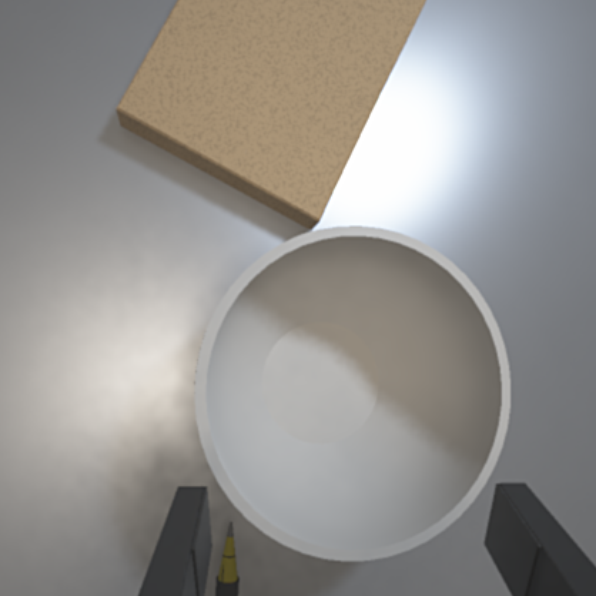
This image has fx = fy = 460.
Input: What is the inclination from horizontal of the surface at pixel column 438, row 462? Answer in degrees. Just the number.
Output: 71
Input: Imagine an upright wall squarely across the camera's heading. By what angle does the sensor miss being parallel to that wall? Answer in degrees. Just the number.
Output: 74
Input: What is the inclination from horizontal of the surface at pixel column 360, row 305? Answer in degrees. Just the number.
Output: 43
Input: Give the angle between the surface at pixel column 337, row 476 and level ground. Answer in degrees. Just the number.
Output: 45
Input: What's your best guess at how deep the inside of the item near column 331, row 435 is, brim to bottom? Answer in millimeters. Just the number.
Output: 45
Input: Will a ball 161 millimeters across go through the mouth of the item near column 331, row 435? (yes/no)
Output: No
